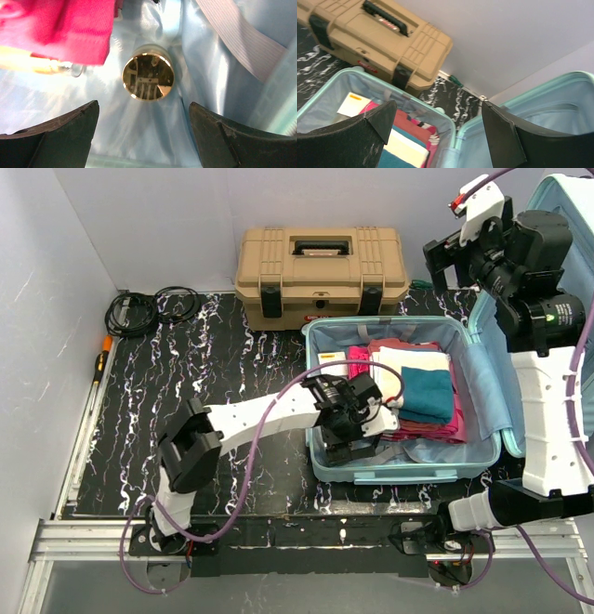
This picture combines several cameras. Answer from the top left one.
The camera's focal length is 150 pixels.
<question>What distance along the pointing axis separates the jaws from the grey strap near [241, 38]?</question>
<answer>0.012 m.</answer>
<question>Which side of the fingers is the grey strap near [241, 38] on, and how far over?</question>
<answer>0.071 m to the right.</answer>
